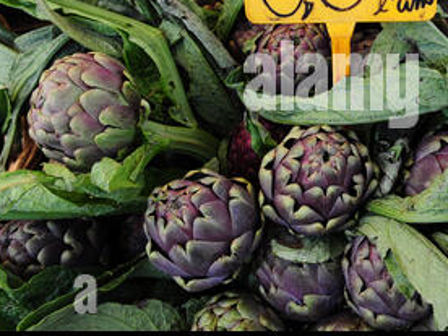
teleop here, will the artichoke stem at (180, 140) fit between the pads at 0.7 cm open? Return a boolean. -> false
